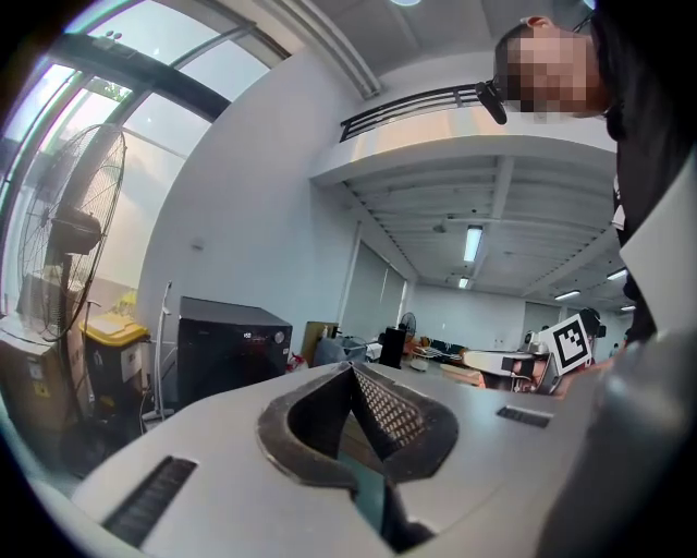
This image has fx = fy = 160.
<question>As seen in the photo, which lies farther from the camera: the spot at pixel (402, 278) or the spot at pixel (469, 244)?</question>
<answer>The spot at pixel (402, 278).</answer>
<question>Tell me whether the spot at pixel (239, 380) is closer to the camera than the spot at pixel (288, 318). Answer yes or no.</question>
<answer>Yes.</answer>
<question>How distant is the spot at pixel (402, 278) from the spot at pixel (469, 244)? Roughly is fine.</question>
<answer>Approx. 322cm.</answer>
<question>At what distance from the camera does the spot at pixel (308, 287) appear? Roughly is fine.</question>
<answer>Approx. 201cm.</answer>
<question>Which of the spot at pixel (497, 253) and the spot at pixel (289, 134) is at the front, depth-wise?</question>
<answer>The spot at pixel (289, 134).</answer>
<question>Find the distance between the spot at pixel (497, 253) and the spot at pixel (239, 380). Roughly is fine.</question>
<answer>Approx. 419cm.</answer>
